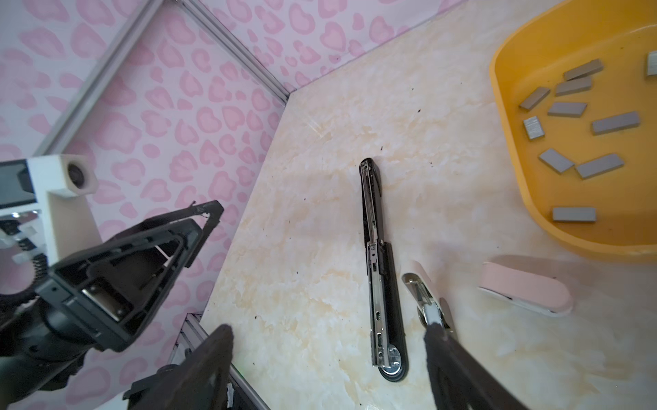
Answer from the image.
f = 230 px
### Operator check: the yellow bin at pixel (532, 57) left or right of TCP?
Right

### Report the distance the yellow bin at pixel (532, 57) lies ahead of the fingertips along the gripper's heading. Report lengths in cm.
24.7cm

